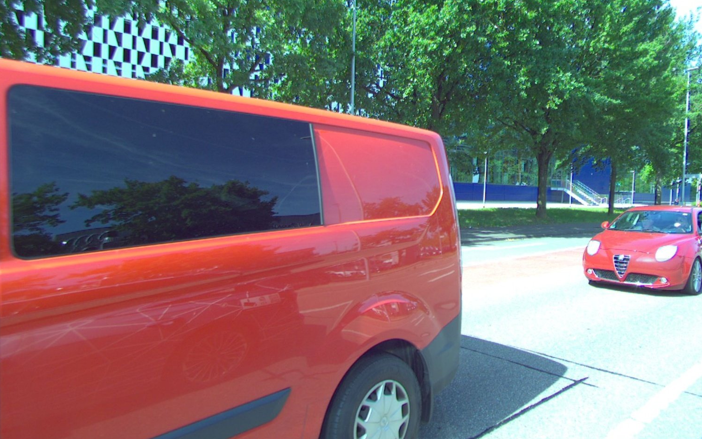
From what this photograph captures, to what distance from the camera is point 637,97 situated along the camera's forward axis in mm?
22697

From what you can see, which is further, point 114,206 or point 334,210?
point 334,210

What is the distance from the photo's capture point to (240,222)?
1921 mm

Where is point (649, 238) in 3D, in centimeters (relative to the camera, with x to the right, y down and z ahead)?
(502, 30, 778)

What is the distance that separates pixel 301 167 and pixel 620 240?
7.57m

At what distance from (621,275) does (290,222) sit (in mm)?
7555

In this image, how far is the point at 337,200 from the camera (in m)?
2.38

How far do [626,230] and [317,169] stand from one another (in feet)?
26.4

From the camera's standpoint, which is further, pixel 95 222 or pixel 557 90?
pixel 557 90

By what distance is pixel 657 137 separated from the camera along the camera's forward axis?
98.4 ft

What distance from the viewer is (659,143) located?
109 feet

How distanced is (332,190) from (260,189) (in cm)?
38

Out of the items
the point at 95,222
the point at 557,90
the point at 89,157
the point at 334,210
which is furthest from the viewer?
the point at 557,90

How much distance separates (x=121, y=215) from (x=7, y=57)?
65 centimetres

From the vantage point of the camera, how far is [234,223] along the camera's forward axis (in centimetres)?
191

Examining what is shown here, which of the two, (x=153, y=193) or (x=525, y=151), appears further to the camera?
(x=525, y=151)

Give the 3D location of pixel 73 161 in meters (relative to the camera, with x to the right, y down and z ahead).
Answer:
(-0.98, -0.20, 1.64)

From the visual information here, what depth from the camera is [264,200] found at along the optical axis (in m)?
2.12

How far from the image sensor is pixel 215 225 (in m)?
1.91

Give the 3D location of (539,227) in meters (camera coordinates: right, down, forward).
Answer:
(9.14, 0.34, 22.43)

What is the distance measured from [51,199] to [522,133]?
26.8 m

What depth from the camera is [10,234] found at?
1.45 metres

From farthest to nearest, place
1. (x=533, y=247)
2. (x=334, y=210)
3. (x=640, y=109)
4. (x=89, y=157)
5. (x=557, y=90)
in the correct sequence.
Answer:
(x=640, y=109)
(x=557, y=90)
(x=533, y=247)
(x=334, y=210)
(x=89, y=157)
